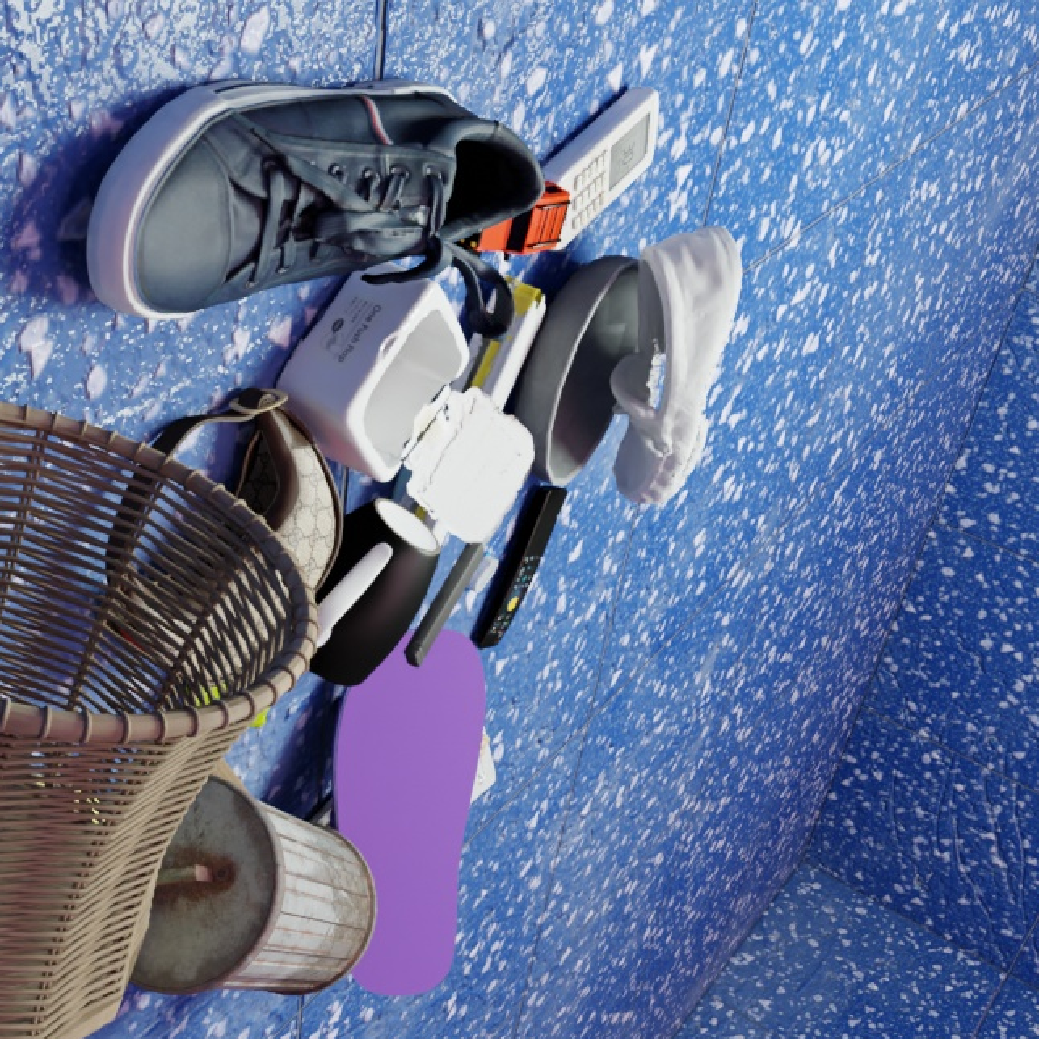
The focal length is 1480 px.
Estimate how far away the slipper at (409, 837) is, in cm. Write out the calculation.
Edge pixels: (444, 631), (397, 997)
True size across the line of sight ~ 27.5 cm
Apparent size = sqrt((444 - 397)**2 + (997 - 631)**2) = 369 px
Depth = focal length * true size / apparent size = 1480 * 27.5 / 369 = 110.3 cm
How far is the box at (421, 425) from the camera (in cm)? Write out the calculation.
Edge pixels: (313, 326), (520, 492)
True size across the line of sight ~ 16.4 cm
Apparent size = sqrt((520 - 313)**2 + (492 - 326)**2) = 265 px
Depth = focal length * true size / apparent size = 1480 * 16.4 / 265 = 91.6 cm
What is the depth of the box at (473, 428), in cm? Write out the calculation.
Edge pixels: (543, 296), (427, 527)
True size across the line of sight ~ 17.7 cm
Apparent size = sqrt((543 - 427)**2 + (527 - 296)**2) = 258 px
Depth = focal length * true size / apparent size = 1480 * 17.7 / 258 = 101.5 cm
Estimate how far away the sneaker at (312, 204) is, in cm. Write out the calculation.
Edge pixels: (96, 189), (539, 198)
True size across the line of sight ~ 22.0 cm
Apparent size = sqrt((539 - 96)**2 + (198 - 189)**2) = 443 px
Depth = focal length * true size / apparent size = 1480 * 22.0 / 443 = 73.5 cm
